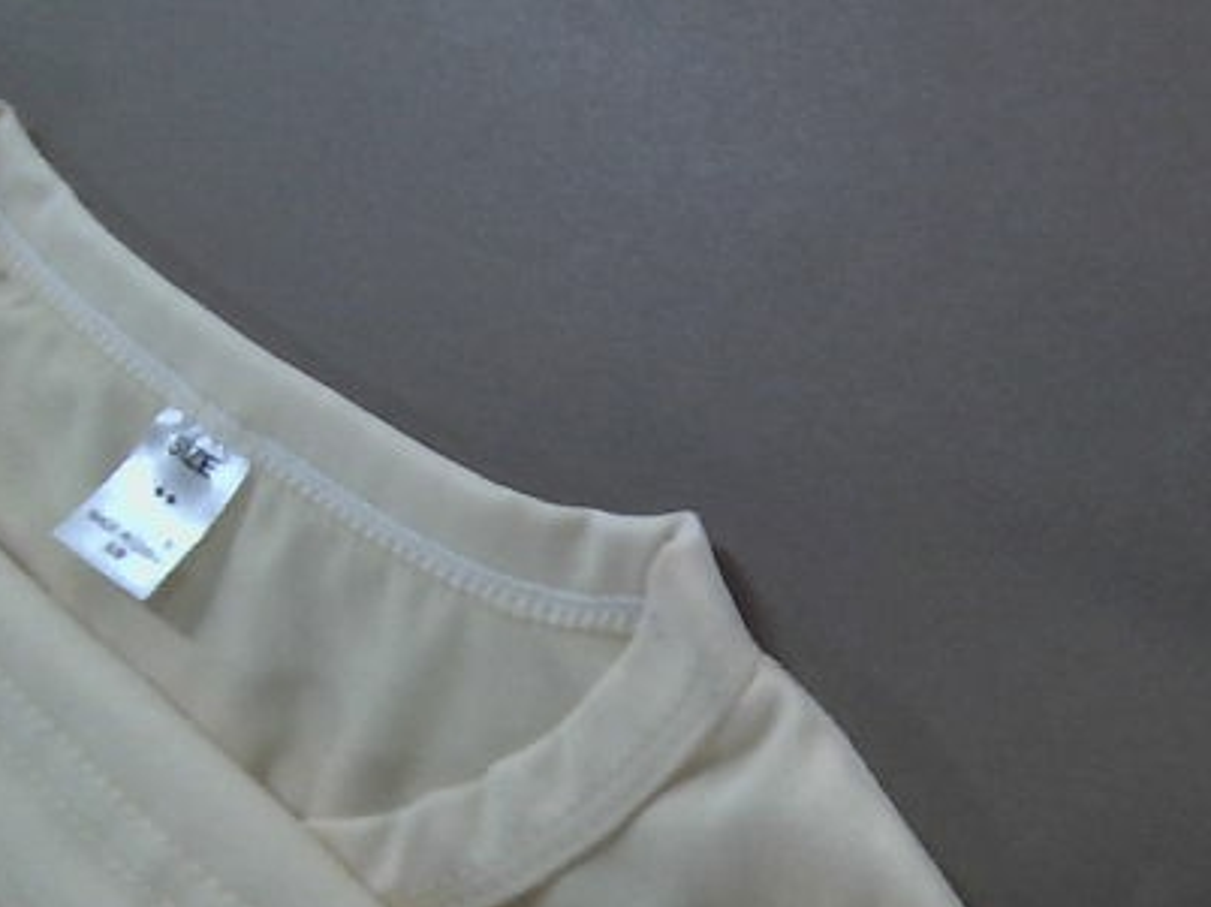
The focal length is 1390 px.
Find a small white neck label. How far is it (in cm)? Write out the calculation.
Position in the image: (182, 477)
Edges: (97, 567), (214, 437)
Apparent size = √((214 − 97)² + (567 − 437)²) = 175 px
True size ≈ 2.7 cm
Distance = focal length × true size ÷ apparent size = 1390 × 2.7 ÷ 175 = 21.4 cm
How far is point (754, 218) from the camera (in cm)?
19.0
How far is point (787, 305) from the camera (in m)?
0.19
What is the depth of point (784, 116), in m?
0.19
